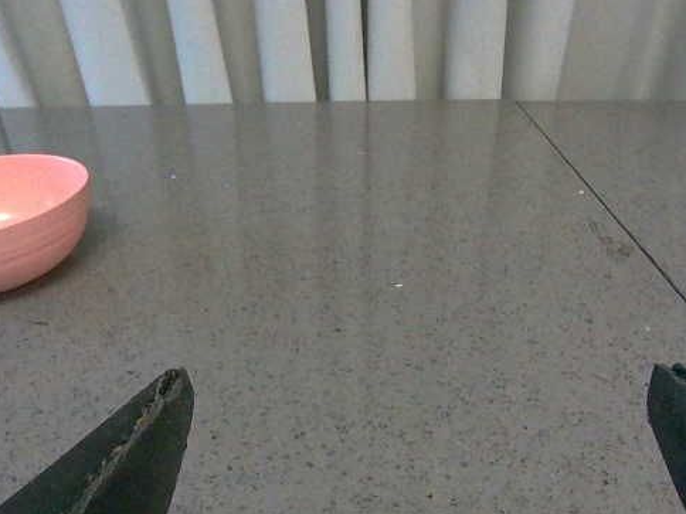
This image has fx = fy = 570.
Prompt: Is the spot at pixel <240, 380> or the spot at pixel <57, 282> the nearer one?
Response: It looks like the spot at pixel <240, 380> is nearer.

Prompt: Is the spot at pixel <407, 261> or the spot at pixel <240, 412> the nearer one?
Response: It looks like the spot at pixel <240, 412> is nearer.

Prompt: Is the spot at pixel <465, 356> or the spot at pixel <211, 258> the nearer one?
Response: It looks like the spot at pixel <465, 356> is nearer.

